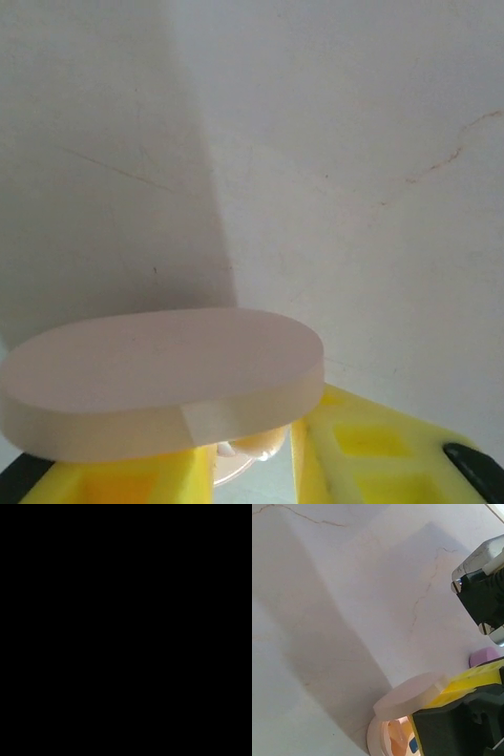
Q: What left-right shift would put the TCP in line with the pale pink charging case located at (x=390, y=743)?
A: right: 9 millimeters
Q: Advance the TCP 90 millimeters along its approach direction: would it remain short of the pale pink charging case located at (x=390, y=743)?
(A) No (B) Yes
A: A
